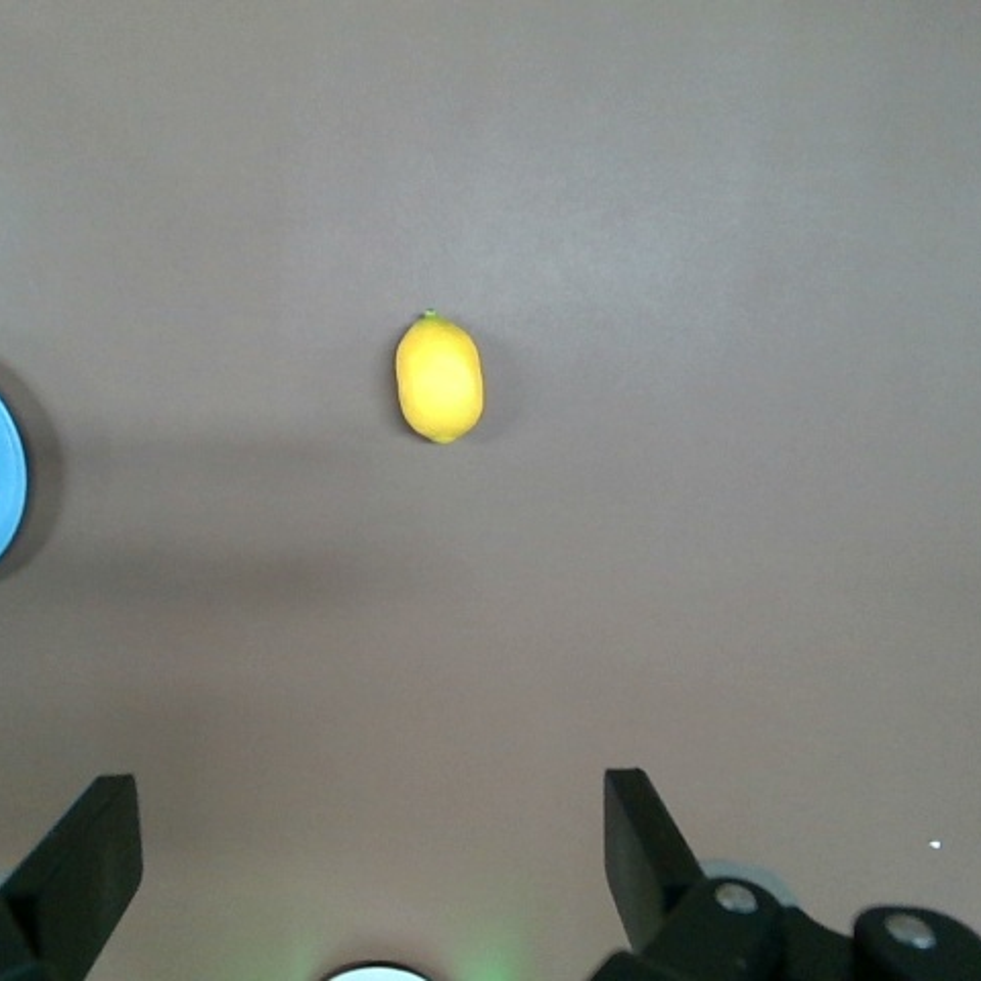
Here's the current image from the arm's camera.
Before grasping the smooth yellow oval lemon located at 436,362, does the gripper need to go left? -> no
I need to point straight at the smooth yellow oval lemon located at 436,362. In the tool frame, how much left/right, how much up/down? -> right: 21mm / up: 104mm
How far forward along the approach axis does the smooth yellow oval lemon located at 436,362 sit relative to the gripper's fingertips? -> roughly 377mm
